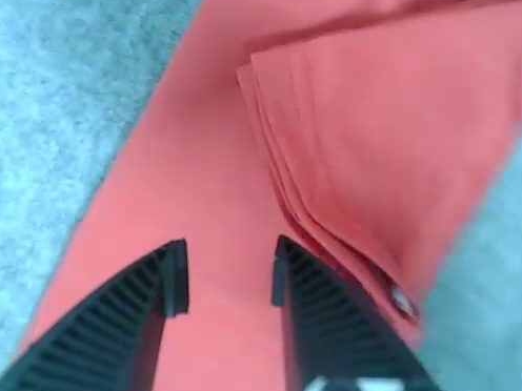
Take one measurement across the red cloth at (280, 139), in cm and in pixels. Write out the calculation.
True size ≈ 13.1 cm
Edge pixels: (163, 79), (457, 229)
Size in the image = sqrt((457 - 163)^2 + (229 - 79)^2) = 330 px
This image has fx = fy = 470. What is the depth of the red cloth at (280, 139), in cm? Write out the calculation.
Depth = focal length * true size / size in the image = 470 * 13.1 / 330 = 18.7 cm
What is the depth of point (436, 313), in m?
0.20
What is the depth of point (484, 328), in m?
0.20
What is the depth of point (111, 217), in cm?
20.8
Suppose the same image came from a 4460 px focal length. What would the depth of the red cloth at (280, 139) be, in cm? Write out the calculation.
Depth = focal length * true size / size in the image = 4460 * 13.1 / 330 = 177.0 cm
